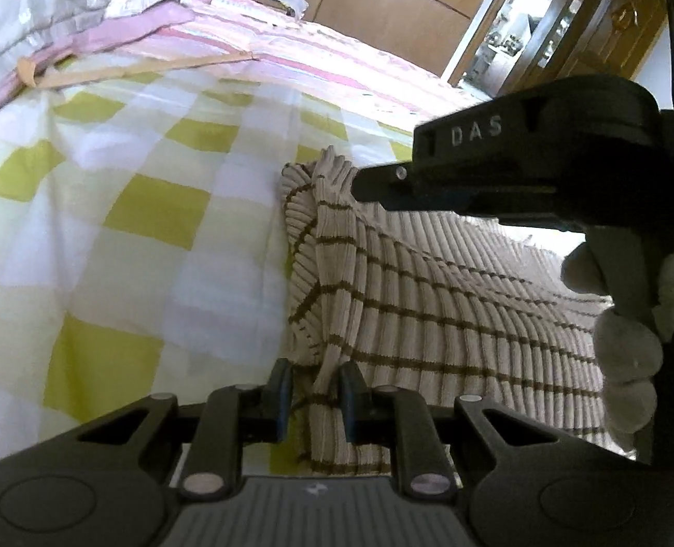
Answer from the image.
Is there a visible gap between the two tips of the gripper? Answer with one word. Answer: Yes
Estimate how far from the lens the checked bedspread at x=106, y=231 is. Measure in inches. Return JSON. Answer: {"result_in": 7.4}
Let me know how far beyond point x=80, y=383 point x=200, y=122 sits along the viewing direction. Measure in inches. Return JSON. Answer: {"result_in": 6.9}
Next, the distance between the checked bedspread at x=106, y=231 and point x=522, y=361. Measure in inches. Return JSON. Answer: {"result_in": 10.3}
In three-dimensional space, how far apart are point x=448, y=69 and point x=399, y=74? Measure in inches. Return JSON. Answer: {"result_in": 62.2}
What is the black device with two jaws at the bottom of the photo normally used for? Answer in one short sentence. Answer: It is used for gripping and picking up objects.
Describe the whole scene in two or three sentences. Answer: A ribbed beige cloth with dark stripes lies on a white and yellow-green checked cover, with a pink striped cloth further back. A black gripper marked "DAS" reaches in from the front, and grey gloved-looking fingers are visible at the right. Brown wooden furniture or doors can be seen in the background.
